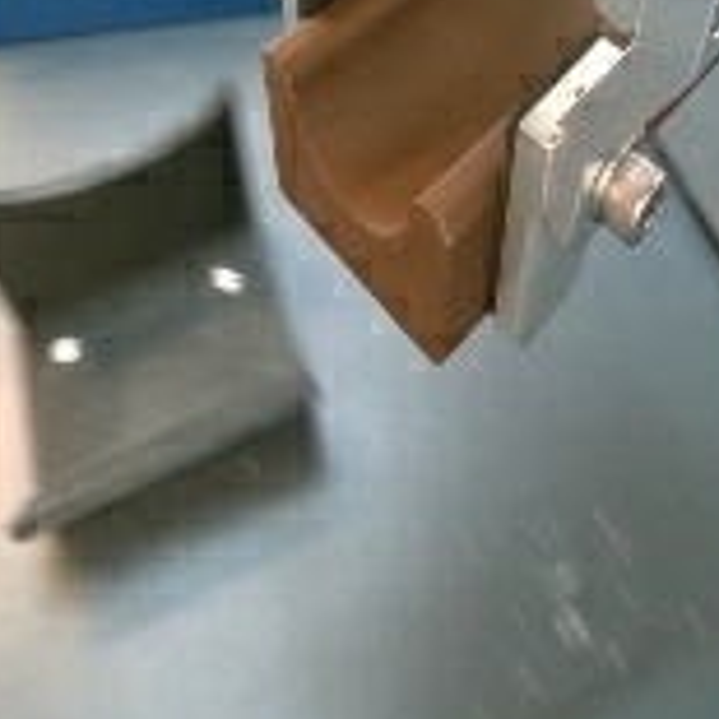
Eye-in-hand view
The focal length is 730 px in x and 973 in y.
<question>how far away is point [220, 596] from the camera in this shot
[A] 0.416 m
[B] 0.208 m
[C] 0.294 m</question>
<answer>[C] 0.294 m</answer>
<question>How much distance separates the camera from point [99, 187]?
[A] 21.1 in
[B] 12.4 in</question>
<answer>[B] 12.4 in</answer>
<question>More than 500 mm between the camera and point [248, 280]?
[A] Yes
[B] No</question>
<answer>[B] No</answer>
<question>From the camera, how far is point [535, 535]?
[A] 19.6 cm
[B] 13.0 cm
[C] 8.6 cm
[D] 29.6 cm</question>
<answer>[D] 29.6 cm</answer>
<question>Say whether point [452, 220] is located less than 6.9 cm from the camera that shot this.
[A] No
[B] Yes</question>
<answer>[A] No</answer>
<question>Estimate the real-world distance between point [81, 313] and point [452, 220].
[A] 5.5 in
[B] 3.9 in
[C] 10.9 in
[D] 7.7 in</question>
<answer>[C] 10.9 in</answer>
